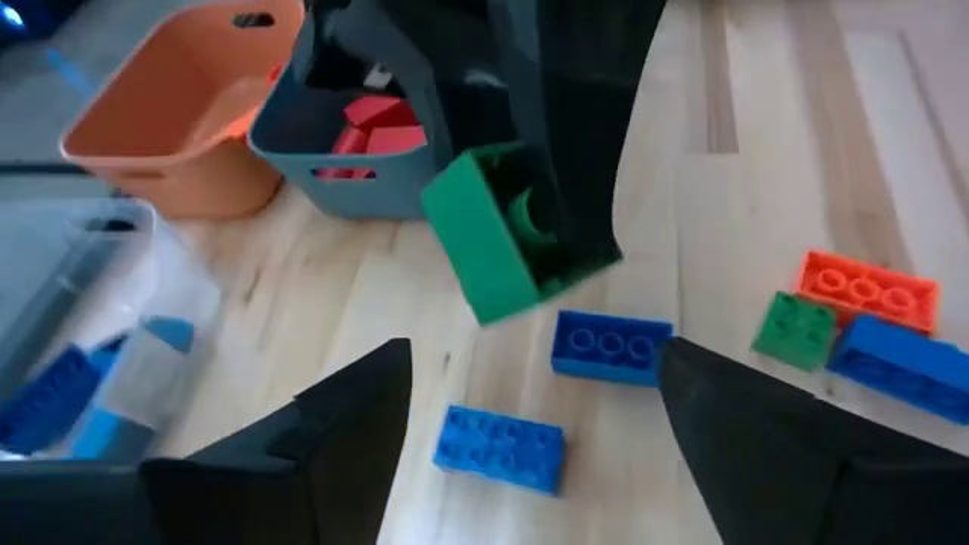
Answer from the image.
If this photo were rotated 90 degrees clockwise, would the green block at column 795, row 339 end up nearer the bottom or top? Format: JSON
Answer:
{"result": "bottom"}
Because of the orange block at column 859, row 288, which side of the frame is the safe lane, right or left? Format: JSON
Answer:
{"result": "left"}
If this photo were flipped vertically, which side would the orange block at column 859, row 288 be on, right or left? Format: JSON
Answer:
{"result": "right"}
